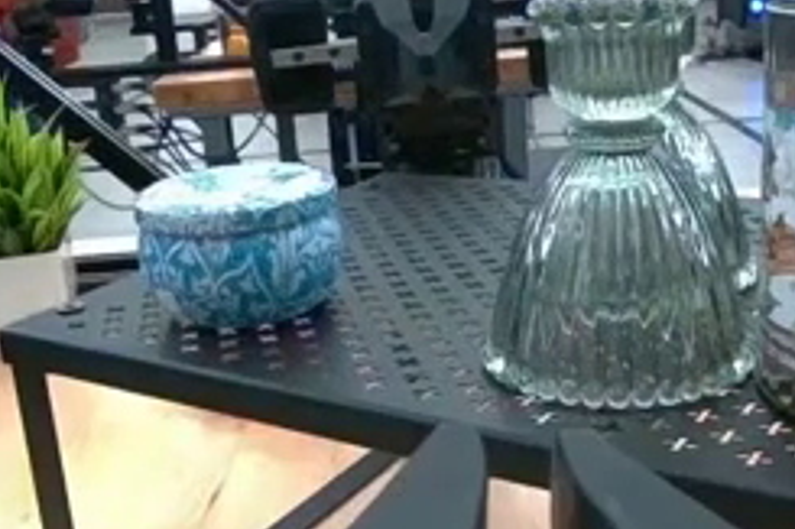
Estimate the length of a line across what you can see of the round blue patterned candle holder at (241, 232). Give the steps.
Physical size ≈ 5.8 cm
Edge pixels: (140, 253), (337, 240)
Apparent size = sqrt((337 - 140)^2 + (253 - 240)^2) = 197 px
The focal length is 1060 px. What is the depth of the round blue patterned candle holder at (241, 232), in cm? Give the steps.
Distance = focal length * physical size / apparent size = 1060 * 5.8 / 197 = 31.2 cm
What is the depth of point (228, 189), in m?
0.312
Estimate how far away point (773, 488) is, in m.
0.206
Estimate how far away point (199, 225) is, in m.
0.297
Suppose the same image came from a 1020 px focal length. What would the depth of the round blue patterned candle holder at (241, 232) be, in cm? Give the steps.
Distance = focal length * physical size / apparent size = 1020 * 5.8 / 197 = 30.0 cm
